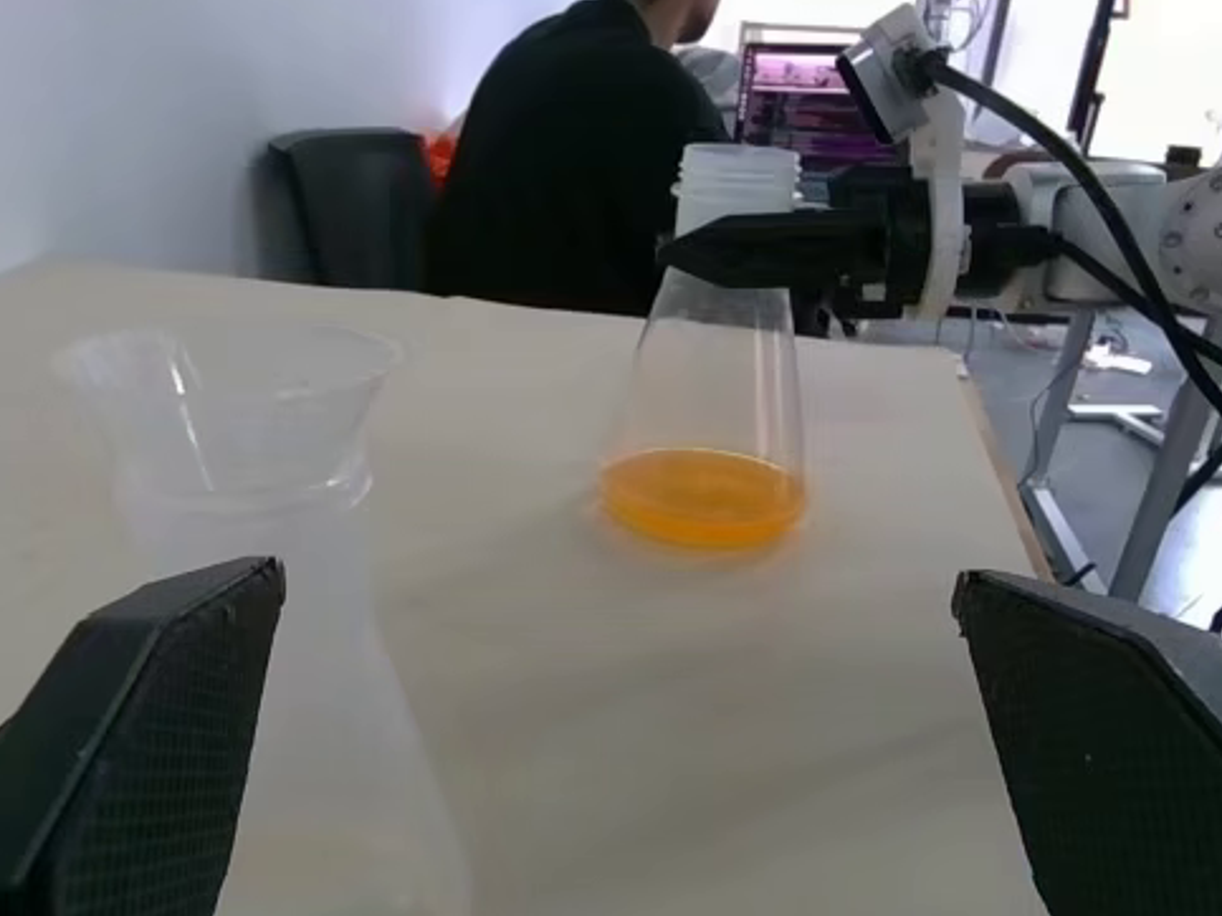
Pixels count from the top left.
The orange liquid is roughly 0.040 metres across.
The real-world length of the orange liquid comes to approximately 0.083 metres.
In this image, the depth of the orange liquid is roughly 0.396 metres.
